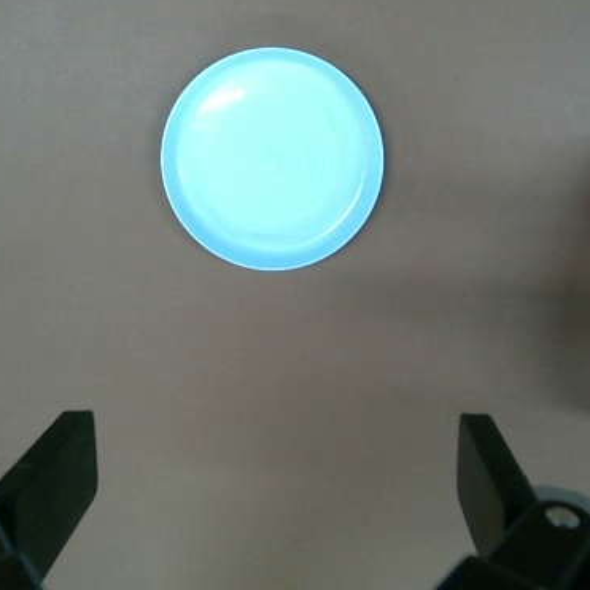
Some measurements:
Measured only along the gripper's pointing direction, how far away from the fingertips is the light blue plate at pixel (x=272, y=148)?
14.6 in

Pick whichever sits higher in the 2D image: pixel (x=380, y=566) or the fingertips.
the fingertips

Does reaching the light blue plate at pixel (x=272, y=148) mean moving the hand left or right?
left

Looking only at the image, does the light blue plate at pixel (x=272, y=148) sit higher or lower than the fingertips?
higher

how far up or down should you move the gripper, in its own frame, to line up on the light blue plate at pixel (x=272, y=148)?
3.4 in up

